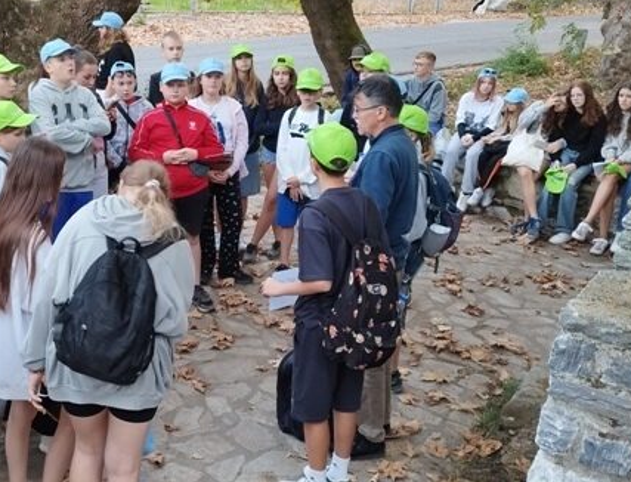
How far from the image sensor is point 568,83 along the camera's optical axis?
1544 cm

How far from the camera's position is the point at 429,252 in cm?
550

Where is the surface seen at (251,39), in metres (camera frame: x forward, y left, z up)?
(22.55, 1.80, 5.66)

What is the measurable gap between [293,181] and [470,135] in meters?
4.50

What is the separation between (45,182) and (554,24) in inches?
1078

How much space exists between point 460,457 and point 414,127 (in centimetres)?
210

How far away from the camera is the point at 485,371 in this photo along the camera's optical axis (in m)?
6.34

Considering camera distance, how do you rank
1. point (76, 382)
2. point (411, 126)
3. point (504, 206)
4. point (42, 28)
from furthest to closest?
1. point (504, 206)
2. point (42, 28)
3. point (411, 126)
4. point (76, 382)

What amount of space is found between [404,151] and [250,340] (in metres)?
2.27

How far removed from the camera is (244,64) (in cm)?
748

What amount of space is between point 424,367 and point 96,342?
11.8 feet

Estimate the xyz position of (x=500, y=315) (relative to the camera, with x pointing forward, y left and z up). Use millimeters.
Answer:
(7408, -1614, -662)

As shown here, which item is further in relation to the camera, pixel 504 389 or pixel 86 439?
pixel 504 389

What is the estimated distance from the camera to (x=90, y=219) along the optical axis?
10.8ft

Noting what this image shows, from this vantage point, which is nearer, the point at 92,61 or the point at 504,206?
the point at 92,61

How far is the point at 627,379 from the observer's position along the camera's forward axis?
3.16 m

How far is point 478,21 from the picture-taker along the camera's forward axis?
3019 cm

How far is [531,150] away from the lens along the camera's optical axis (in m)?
9.71

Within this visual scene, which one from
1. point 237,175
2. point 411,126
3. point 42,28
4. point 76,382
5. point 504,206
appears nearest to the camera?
point 76,382

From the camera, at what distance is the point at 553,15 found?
1210 inches

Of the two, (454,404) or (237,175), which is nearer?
(454,404)

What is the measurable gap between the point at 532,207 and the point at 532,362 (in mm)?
3605

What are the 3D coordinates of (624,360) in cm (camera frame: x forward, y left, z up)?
(316, -113, -44)
